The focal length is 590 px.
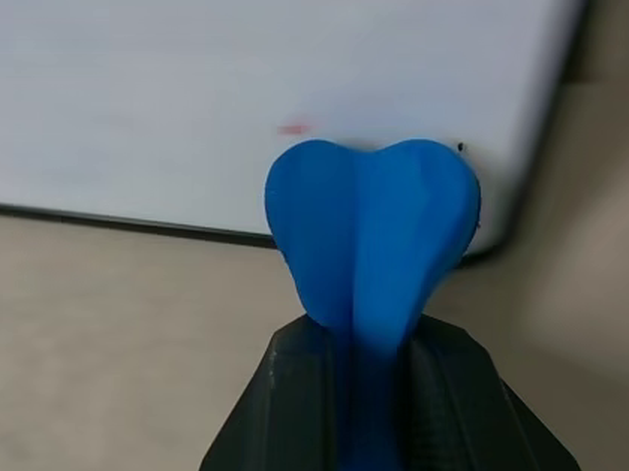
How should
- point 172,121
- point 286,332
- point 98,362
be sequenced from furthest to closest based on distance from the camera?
1. point 98,362
2. point 172,121
3. point 286,332

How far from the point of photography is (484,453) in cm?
6.3

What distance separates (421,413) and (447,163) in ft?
0.123

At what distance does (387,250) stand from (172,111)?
4.7cm

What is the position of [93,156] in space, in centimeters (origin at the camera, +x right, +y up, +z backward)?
(-4.5, 1.6, -12.0)

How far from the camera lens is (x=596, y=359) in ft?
0.373

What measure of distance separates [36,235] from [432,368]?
10.6 cm

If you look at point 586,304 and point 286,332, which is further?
point 586,304

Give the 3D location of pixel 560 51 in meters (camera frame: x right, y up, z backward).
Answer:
(0.036, 0.027, -0.090)

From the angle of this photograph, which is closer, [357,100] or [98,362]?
[357,100]

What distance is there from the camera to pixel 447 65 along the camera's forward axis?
3.56 inches

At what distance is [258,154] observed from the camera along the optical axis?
11.1 cm

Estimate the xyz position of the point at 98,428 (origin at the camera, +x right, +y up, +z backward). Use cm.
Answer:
(-4.7, -4.2, -12.5)

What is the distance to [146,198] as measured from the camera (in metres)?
0.127

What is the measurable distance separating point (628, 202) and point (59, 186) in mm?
121

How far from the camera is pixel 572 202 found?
0.122 m

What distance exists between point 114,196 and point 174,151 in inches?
0.93

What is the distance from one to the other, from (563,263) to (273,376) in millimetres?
74

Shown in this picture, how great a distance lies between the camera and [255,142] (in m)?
0.109

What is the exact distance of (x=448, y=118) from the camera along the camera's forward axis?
0.097m

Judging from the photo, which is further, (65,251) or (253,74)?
(65,251)

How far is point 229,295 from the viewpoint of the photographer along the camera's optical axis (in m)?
0.129

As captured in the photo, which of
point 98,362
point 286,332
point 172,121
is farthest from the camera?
point 98,362
